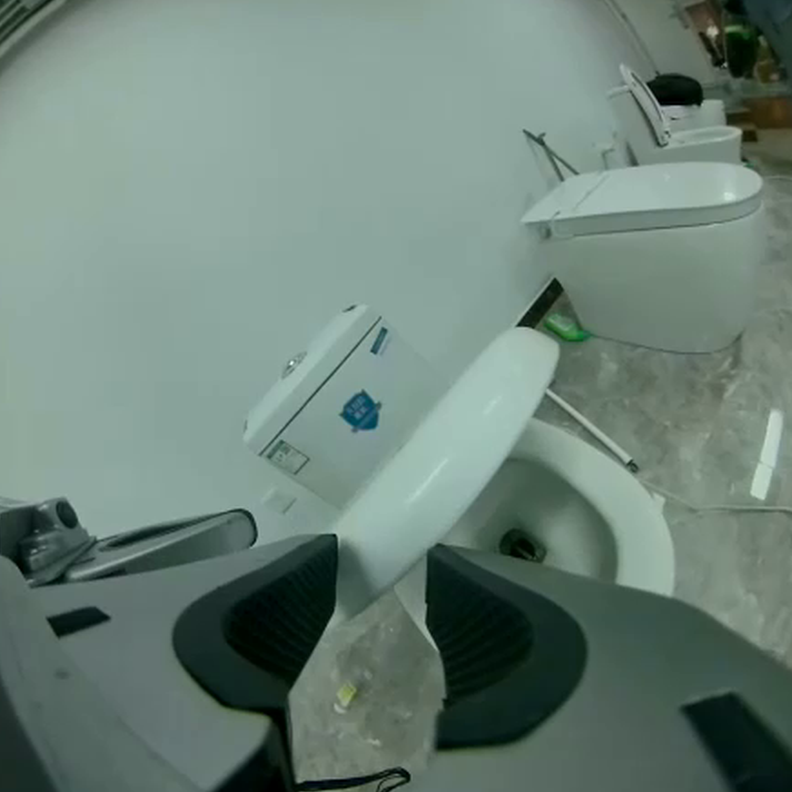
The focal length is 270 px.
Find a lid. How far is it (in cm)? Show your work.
Location: (331, 347)
Edge pixels: (245, 441), (365, 305)
Span in pixels = sqrt((365 - 245)^2 + (441 - 305)^2) = 181 px
True span ≈ 31.7 cm
Depth = focal length * true span / span in pixels = 270 * 31.7 / 181 = 47.3 cm
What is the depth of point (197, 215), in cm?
57.3
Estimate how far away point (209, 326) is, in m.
0.678
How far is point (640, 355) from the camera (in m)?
0.711
